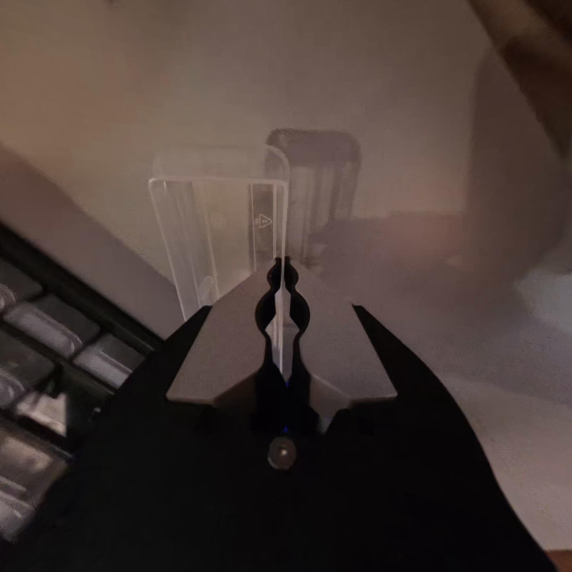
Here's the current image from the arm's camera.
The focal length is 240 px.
- measured depth of pixel x=322, y=171: 154 millimeters
- nearest pick (pixel x=307, y=194, pixel x=433, y=329): pixel x=307, y=194
- direct distance pixel x=433, y=329–pixel x=509, y=550: 179 millimeters
- depth of pixel x=509, y=550: 39 millimeters
- distance between pixel x=415, y=134 and pixel x=72, y=244: 287 millimeters
- pixel x=415, y=134 depth from viewpoint: 136 millimeters
- depth gap pixel x=72, y=244 vs pixel x=364, y=207: 60 millimeters
